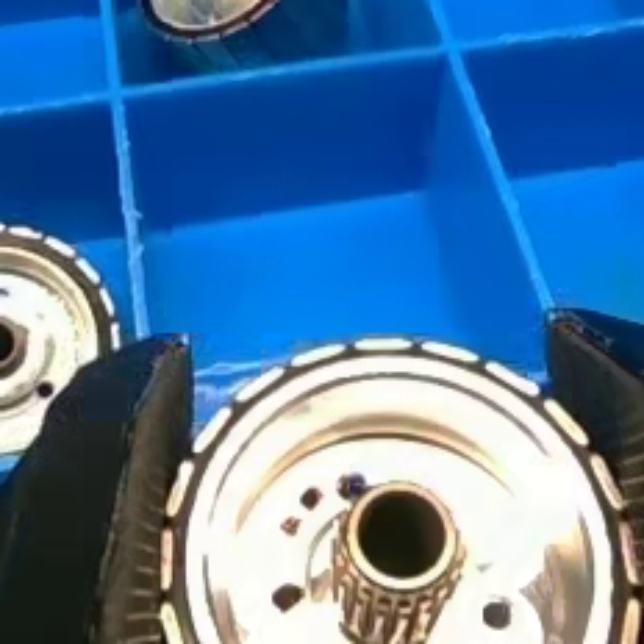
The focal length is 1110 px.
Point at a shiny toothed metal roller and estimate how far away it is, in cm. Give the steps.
Pixel: (392, 578)
Opposite edges: (165, 584), (634, 584)
Size in the image = 634 − 165 = 469 px
Actual size ≈ 3.7 cm
Distance from the camera = focal length × actual size ÷ size in the image = 1110 × 3.7 ÷ 469 = 8.8 cm
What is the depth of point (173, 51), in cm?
20.0
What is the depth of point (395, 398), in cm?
9.7
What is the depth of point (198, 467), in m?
0.10
